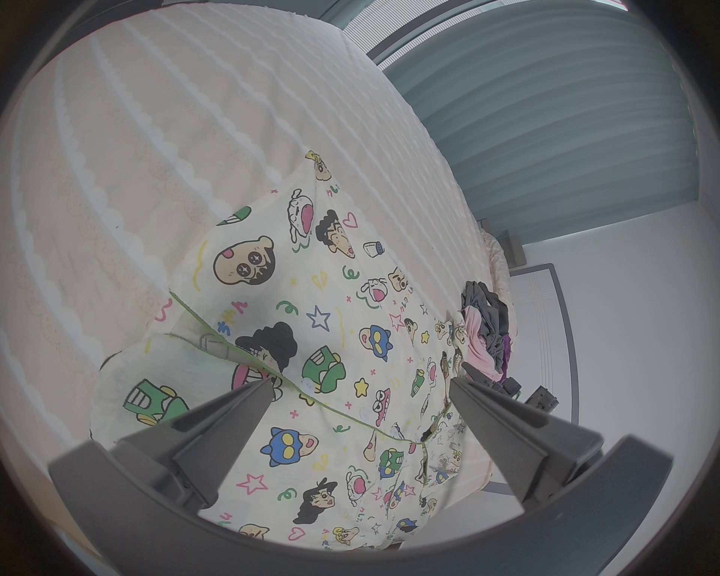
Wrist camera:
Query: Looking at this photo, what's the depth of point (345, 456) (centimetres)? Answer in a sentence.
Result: The z-distance from the camera to point (345, 456) is 18.3 cm.
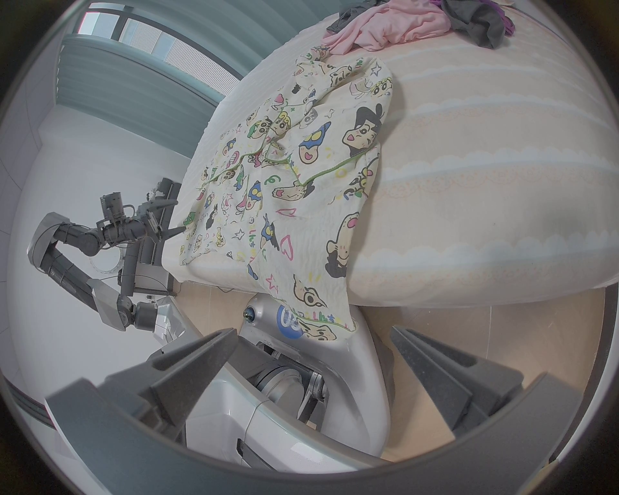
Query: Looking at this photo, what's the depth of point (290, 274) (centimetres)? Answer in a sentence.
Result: The z-distance from the camera to point (290, 274) is 18.3 cm.
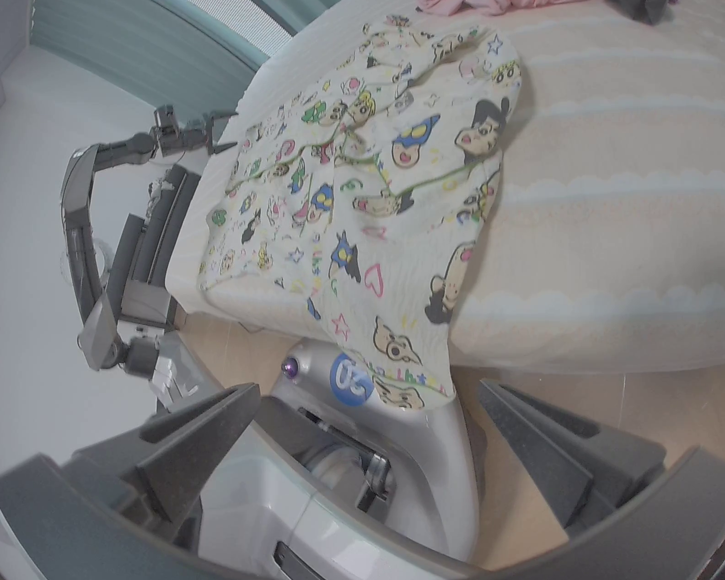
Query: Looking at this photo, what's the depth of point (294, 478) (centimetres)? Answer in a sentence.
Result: The z-distance from the camera to point (294, 478) is 17.2 cm.
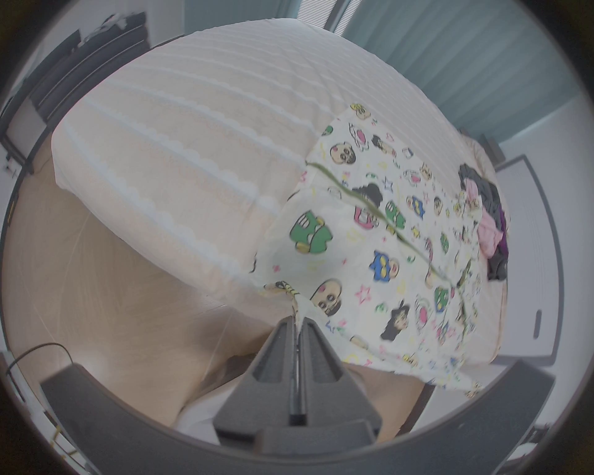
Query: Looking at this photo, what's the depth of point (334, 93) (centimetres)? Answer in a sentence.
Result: The z-distance from the camera to point (334, 93) is 27.9 cm.
